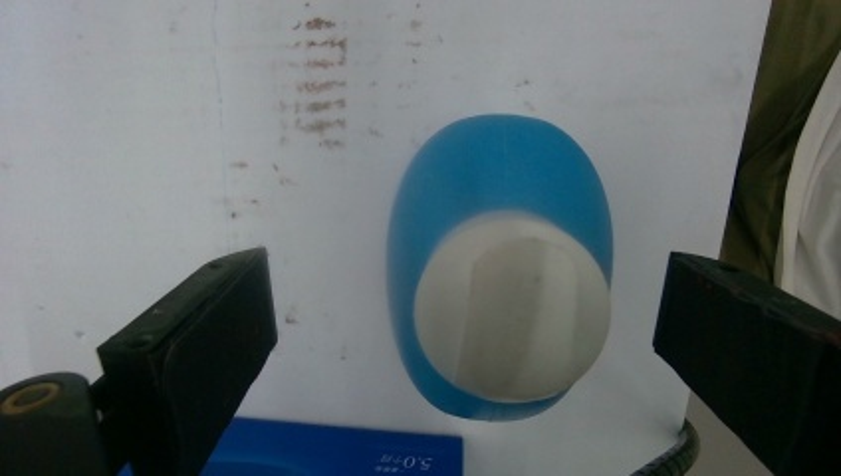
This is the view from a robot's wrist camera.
### How wide do my fingers need to spread to hold the white cap?
A: 31 millimeters
B: 14 millimeters
A

